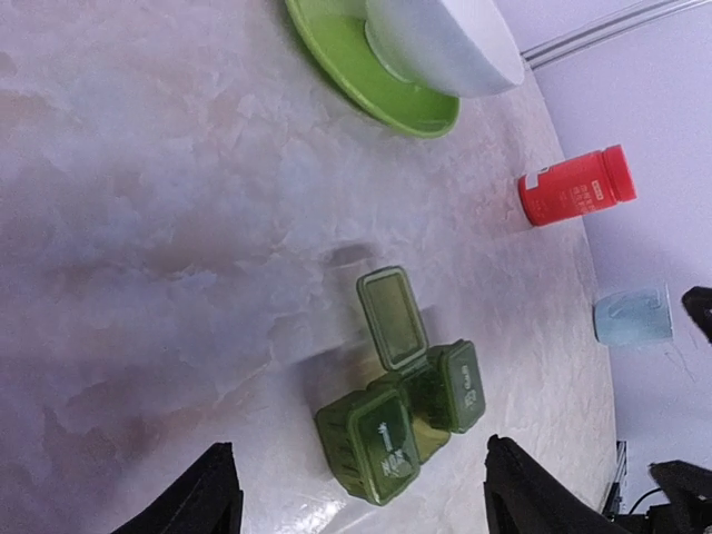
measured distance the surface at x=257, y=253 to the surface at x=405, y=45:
5.3 inches
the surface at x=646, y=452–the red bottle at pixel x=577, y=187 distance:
23.4 inches
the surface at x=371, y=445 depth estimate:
5.0 inches
